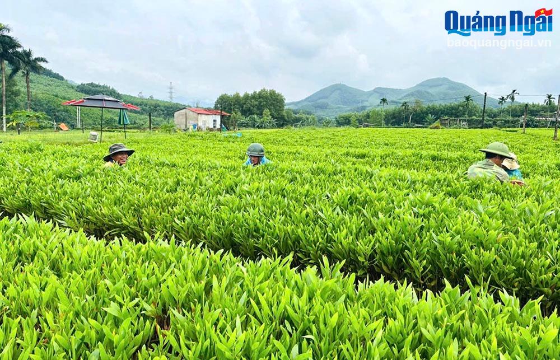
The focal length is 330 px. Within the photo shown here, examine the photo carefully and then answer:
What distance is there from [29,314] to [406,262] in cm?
242

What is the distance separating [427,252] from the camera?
2.58m

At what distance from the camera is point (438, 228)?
2.75 meters

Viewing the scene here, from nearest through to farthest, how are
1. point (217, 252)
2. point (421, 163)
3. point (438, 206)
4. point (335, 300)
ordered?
point (335, 300), point (217, 252), point (438, 206), point (421, 163)

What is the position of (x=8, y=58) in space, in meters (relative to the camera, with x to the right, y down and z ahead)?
(-31.12, -13.94, 38.22)

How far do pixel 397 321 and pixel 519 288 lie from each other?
1466 mm

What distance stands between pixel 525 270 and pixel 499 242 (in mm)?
264

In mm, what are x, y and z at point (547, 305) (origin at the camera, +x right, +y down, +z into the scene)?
(1825, 854, 2270)

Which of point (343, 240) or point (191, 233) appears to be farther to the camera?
point (191, 233)

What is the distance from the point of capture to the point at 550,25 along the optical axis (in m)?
24.5

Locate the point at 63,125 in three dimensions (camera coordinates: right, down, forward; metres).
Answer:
(-34.02, -8.63, 52.38)

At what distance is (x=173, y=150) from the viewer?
50.7ft

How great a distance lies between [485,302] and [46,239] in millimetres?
2978

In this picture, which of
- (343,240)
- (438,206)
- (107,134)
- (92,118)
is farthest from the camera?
(92,118)

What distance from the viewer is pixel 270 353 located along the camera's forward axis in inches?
53.4

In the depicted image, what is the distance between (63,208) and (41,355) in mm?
3107

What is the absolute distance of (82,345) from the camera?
1.37m

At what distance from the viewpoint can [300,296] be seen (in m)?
1.75

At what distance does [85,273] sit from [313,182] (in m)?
3.14

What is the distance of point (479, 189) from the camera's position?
4.23 m

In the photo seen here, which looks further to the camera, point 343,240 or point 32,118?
point 32,118

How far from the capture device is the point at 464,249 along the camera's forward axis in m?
2.45

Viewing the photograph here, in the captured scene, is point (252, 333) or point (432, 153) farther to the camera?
point (432, 153)
